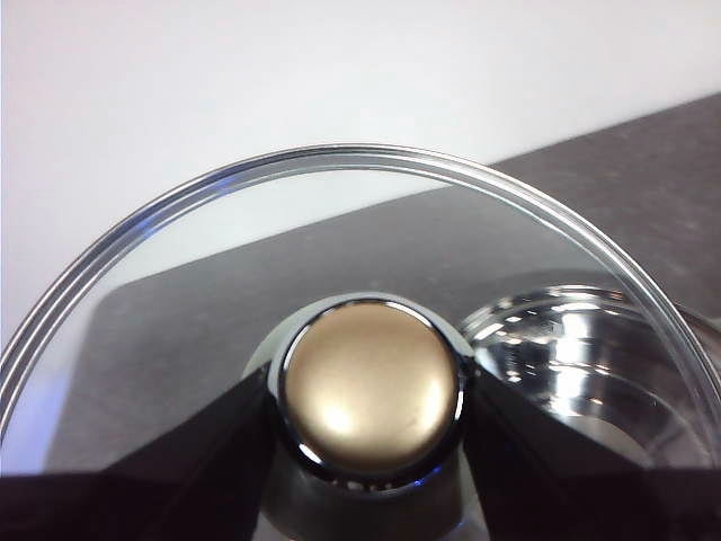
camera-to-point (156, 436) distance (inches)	23.9
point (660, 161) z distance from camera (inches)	30.6
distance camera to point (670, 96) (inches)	33.3
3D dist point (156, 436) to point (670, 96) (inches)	36.3
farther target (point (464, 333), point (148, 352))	point (148, 352)
